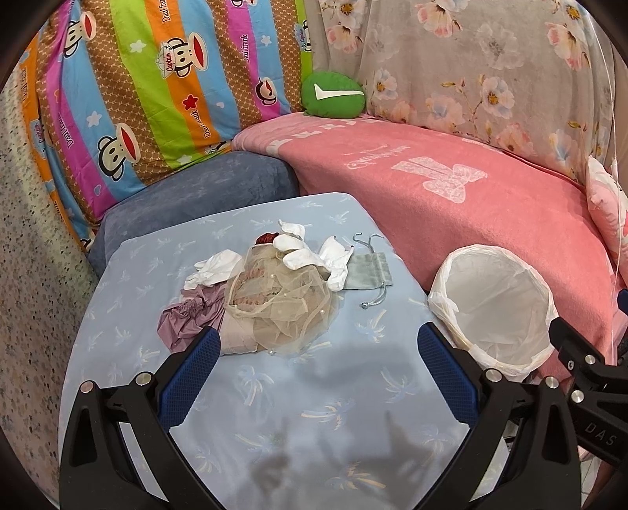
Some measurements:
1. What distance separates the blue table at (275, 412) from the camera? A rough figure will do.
9 inches
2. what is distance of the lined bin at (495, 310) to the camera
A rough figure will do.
16 inches
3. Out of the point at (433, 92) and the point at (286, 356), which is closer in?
The point at (286, 356)
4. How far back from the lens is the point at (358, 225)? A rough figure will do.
19 inches
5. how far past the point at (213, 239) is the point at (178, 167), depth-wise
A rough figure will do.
16 inches
